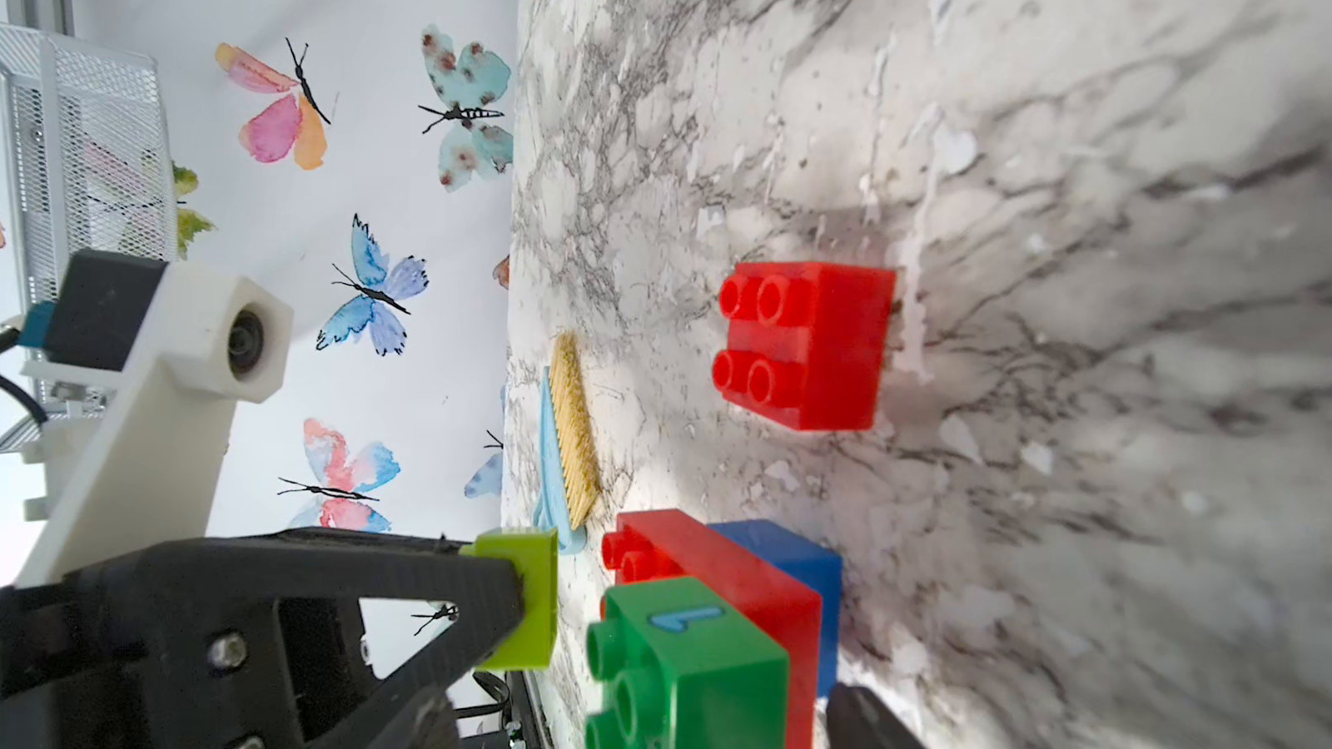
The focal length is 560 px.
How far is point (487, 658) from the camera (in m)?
0.135
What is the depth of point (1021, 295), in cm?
9.0
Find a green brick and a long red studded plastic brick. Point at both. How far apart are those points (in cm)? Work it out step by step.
Green brick: pixel (687, 729), depth ≈ 8.1 cm
Long red studded plastic brick: pixel (659, 545), depth ≈ 13.2 cm
Offset in the image plane ≈ 1.3 cm
Depth offset = 13.2 - 8.1 = 5.1 cm
Straight-line distance = sqrt(offset in the image plane^2 + depth offset^2) = sqrt(1.3^2 + 5.1^2) = 5.3 cm
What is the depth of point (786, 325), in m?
0.113
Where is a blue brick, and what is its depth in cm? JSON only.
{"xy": [765, 538], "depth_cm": 14.0}
